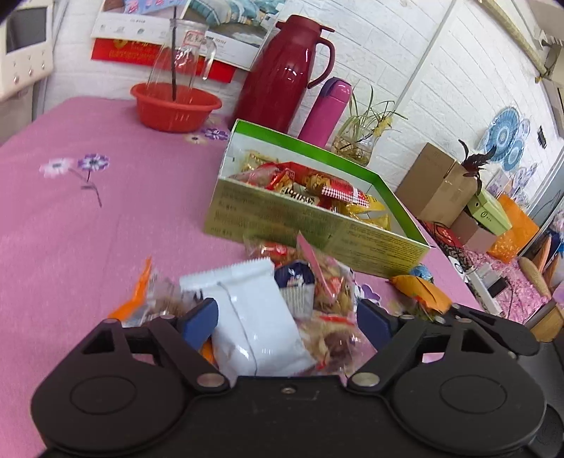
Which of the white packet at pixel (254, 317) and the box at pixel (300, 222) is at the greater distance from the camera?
The box.

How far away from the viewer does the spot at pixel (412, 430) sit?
40 mm.

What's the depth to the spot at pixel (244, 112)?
501 mm.

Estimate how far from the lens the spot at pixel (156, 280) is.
156 mm.

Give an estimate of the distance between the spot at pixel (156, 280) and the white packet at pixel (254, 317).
71 mm.

